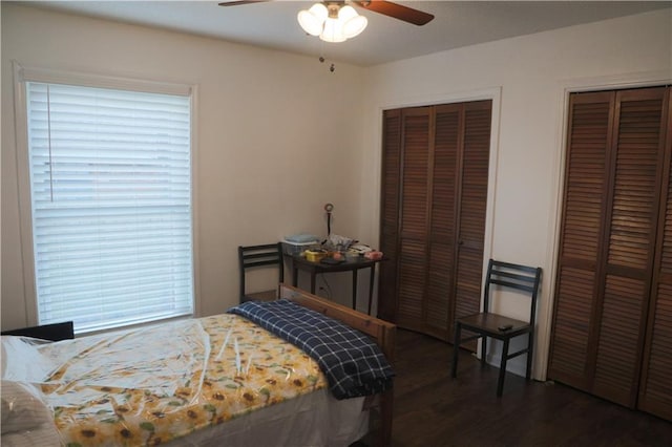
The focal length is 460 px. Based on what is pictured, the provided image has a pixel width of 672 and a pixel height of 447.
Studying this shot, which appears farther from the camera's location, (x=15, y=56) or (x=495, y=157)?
(x=495, y=157)

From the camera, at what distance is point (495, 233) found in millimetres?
3457

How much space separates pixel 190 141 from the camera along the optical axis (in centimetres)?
341

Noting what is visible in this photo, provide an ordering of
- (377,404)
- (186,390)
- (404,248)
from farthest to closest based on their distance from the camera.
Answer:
(404,248) > (377,404) > (186,390)

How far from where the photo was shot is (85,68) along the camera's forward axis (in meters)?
2.96

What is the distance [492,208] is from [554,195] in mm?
463

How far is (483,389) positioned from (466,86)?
2255mm

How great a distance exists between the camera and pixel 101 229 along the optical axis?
3133 millimetres

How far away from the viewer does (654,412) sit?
2785 millimetres

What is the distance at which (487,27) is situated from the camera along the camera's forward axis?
120 inches

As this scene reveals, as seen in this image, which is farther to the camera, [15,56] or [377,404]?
[15,56]

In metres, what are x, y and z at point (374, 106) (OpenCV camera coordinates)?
(0.36, -1.11, 4.32)

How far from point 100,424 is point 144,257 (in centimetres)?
185

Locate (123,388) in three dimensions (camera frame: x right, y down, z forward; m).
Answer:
(-0.86, 0.67, 1.84)

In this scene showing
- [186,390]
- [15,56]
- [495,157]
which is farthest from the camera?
[495,157]

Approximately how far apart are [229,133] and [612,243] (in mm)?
2813

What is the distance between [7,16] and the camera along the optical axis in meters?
2.72

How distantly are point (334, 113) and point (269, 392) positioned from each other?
112 inches

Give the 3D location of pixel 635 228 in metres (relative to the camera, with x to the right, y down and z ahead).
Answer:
(1.84, 0.03, 2.81)

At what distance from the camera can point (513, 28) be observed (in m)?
3.06

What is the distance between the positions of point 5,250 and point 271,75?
2.26m

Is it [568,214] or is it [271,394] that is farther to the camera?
[568,214]

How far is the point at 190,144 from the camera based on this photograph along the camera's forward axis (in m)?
3.41
